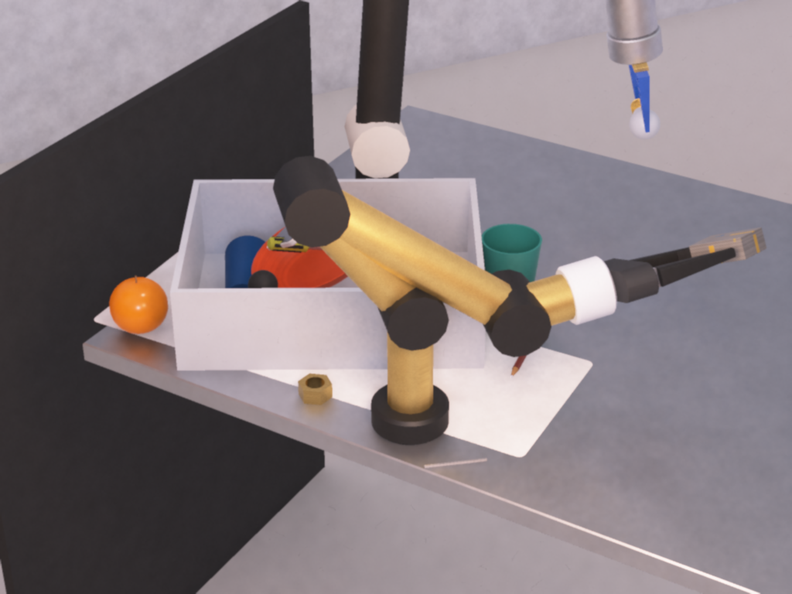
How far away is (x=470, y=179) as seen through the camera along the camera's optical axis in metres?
2.257

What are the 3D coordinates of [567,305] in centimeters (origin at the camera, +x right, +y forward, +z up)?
(20.2, 187.6, -1.0)

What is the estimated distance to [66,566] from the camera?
2.597 metres

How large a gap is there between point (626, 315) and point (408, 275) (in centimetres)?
47.5

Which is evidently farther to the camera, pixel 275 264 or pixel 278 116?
pixel 278 116

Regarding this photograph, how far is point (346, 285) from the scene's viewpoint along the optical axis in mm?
2237

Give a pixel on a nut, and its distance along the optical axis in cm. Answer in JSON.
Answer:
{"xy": [315, 389], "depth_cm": 199.7}

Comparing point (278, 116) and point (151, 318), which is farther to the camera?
point (278, 116)

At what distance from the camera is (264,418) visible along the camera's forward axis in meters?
2.001

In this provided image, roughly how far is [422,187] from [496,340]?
457mm

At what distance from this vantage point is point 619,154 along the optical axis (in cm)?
449.9

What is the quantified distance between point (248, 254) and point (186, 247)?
112 mm

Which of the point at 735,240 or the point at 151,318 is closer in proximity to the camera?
the point at 735,240

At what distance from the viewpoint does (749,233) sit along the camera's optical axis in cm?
191.2

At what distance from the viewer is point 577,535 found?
71.32 inches

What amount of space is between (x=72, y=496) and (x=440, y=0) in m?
2.711

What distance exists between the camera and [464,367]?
206.9cm

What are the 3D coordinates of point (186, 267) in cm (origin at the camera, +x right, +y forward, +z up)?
(-27.7, 209.5, 3.9)

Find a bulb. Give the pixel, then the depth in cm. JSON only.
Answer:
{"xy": [640, 124], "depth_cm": 234.1}
